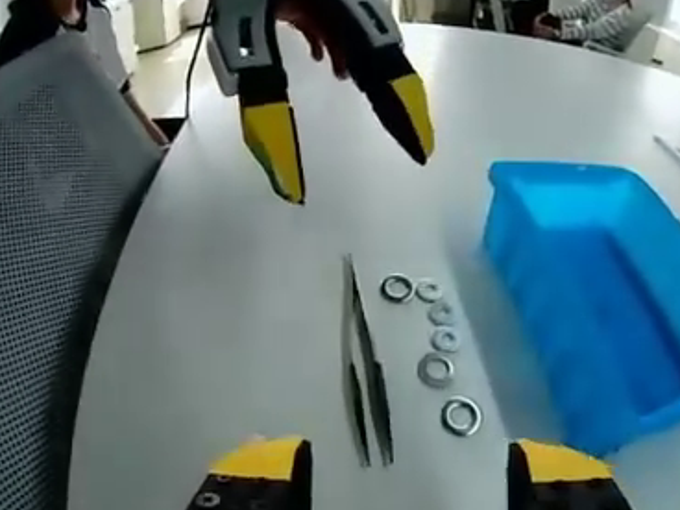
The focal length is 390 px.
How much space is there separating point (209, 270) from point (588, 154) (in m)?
0.357

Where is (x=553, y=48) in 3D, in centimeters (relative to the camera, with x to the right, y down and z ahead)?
(41.7, -43.6, 63.6)

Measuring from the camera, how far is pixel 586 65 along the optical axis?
0.577m

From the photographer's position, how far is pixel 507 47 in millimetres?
599

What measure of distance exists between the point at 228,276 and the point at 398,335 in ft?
0.345

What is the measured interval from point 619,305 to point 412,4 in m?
3.194

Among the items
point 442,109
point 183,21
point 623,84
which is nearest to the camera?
point 442,109

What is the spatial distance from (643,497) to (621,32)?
7.792ft

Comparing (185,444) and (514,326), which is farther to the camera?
(514,326)

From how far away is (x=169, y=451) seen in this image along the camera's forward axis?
15.3 centimetres

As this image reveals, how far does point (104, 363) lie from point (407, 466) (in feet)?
0.553

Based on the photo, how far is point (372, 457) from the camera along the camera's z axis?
0.492 feet

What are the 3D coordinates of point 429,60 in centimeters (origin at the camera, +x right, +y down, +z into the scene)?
(11.9, -28.4, 50.6)

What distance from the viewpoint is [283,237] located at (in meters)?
0.248

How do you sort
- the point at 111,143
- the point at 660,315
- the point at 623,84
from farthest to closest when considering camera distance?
the point at 623,84
the point at 111,143
the point at 660,315

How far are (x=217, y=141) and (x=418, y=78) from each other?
0.707 ft

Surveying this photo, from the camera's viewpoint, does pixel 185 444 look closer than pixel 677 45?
Yes

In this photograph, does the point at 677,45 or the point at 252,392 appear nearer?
the point at 252,392

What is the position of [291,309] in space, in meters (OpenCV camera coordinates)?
(-0.027, 0.029, 0.208)

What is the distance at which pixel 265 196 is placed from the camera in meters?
0.278

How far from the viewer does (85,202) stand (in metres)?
0.253

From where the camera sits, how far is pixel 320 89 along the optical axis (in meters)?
0.419

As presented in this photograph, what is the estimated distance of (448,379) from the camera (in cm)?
17.3
